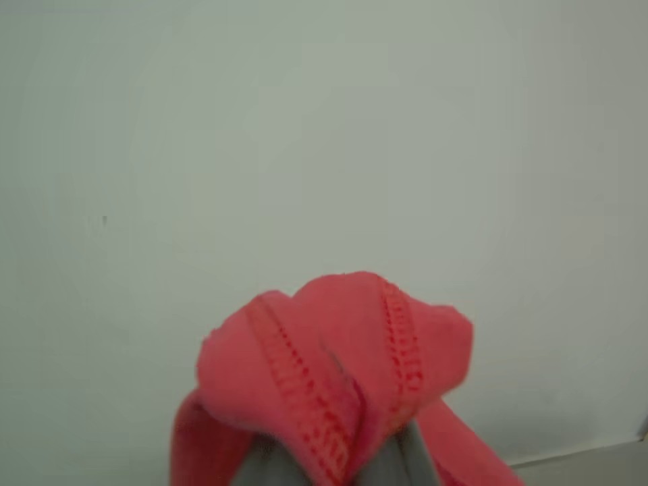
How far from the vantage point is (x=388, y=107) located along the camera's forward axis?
413 mm

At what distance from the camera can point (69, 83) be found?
1.197ft

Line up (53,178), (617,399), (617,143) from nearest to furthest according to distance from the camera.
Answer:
(53,178) < (617,143) < (617,399)

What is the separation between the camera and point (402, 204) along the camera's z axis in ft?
1.45

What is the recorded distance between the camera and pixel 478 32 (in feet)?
1.33

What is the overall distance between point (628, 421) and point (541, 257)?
19.18 inches

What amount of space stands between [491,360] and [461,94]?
41.3 centimetres

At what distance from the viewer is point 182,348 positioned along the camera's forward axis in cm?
45.0

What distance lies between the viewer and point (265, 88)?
0.39 metres

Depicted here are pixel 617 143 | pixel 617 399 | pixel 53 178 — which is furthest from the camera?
pixel 617 399

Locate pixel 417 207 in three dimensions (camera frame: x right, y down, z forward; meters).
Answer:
(0.126, -0.048, 0.447)

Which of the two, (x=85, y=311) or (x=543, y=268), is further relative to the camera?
(x=543, y=268)

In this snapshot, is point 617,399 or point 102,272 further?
point 617,399

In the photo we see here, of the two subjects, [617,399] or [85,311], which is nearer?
[85,311]

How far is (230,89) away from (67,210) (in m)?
0.23

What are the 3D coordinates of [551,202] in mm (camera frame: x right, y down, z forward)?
(335, -61, 470)

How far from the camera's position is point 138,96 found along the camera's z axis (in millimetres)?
377

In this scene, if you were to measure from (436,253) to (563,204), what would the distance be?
0.690ft

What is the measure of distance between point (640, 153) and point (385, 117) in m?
0.41

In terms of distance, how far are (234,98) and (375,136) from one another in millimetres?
169

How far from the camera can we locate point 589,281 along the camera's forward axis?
0.51 metres

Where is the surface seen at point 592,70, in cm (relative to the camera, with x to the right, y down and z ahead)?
(36.5, -23.6, 43.4)

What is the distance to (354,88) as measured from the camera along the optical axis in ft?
1.32
